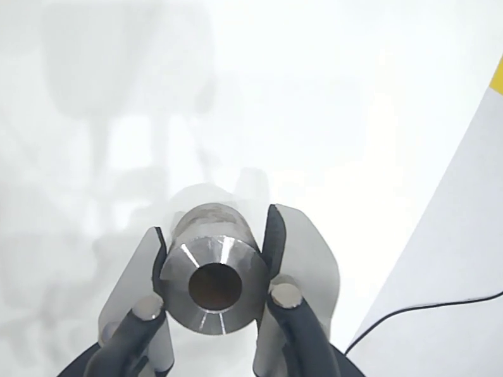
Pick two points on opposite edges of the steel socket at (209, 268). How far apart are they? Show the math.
Actual size: about 3.4 cm
Opposite edges: (162, 268), (267, 268)
Size in pixels = 267 - 162 = 105 px
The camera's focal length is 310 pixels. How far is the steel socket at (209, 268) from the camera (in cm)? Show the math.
Distance = focal length * actual size / size in pixels = 310 * 3.4 / 105 = 10.0 cm
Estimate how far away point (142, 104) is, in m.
0.13
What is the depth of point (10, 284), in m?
0.15
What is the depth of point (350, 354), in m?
0.87
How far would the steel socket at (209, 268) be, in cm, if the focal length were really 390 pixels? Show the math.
Distance = focal length * actual size / size in pixels = 390 * 3.4 / 105 = 12.6 cm
